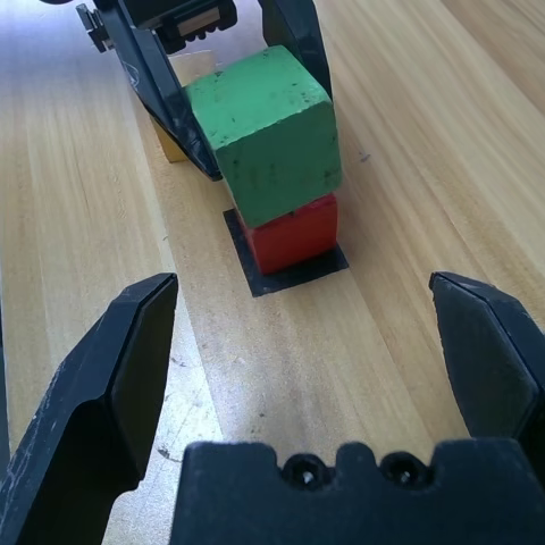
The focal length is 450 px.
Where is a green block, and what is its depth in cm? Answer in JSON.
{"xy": [265, 114], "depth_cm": 13.6}
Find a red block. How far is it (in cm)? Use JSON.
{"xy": [300, 235], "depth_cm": 19.2}
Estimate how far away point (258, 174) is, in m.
0.144
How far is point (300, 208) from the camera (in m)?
0.178
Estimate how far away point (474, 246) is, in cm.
20.9
